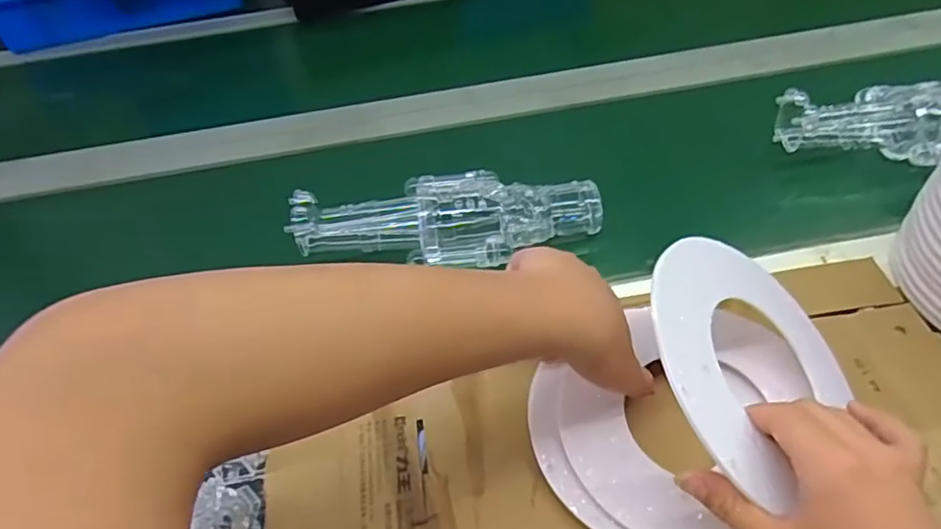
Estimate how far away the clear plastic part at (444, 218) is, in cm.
59.9
